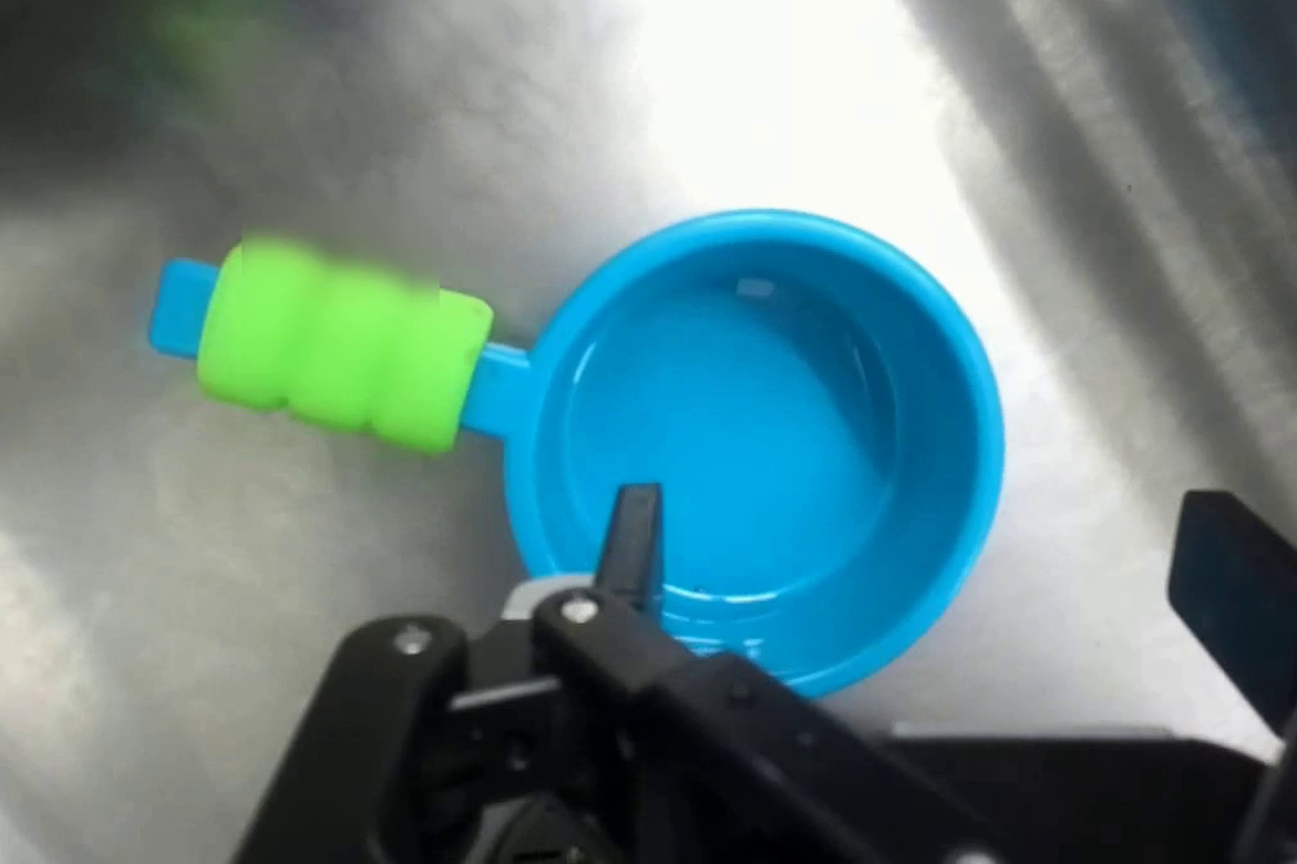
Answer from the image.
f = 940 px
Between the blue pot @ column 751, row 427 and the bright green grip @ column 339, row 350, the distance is 0.10 meters.
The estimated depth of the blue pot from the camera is 0.25 meters.
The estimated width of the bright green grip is 0.03 meters.
